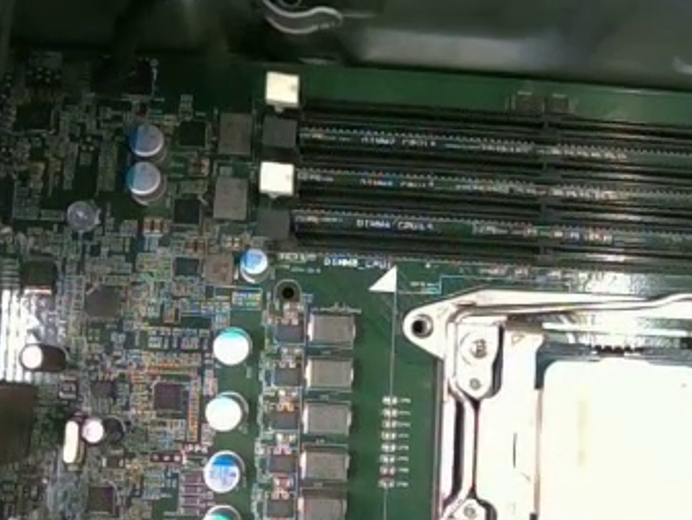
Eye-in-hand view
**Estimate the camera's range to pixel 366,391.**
19.1 centimetres.

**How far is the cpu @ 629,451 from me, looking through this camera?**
18.5 centimetres.

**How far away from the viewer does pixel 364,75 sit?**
20.1 centimetres.

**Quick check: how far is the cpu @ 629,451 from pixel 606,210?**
5.8 centimetres.

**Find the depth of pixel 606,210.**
19.8 centimetres.

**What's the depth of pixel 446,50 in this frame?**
19.7 centimetres.

